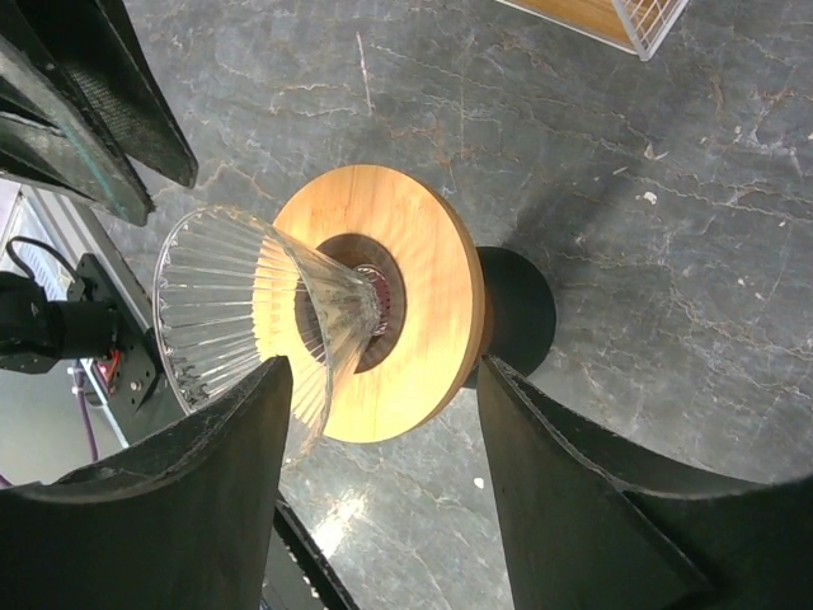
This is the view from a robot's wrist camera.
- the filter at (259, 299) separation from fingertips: 0.111 metres
